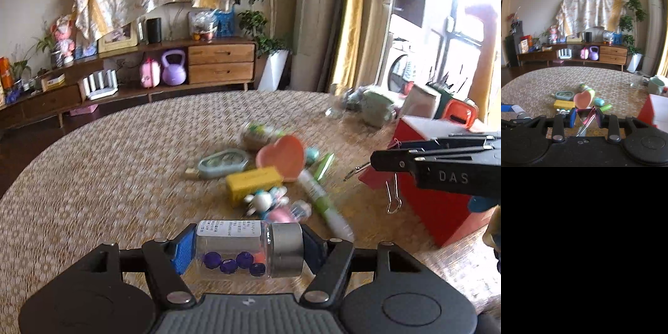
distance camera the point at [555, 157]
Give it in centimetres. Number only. 3.7
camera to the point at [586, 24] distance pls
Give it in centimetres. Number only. 157.1
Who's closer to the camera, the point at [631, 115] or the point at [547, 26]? point at [631, 115]
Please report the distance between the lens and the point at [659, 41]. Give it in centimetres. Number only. 116.8
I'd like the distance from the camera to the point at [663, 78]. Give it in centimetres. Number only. 43.2
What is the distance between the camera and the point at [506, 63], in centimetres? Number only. 214.9
